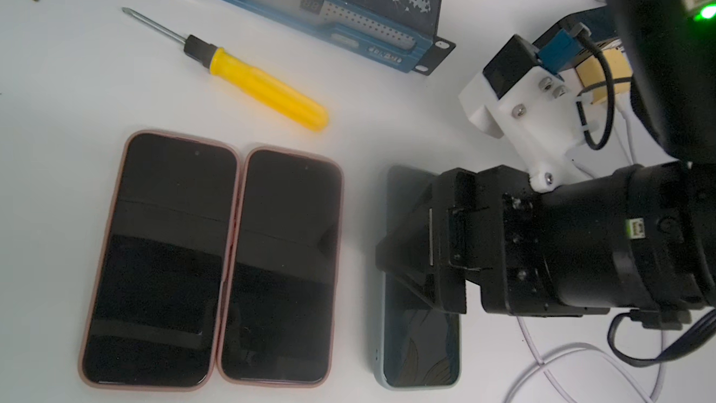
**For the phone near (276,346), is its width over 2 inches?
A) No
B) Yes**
B)

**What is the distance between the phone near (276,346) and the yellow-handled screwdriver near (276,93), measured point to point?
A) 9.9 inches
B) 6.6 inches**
B)

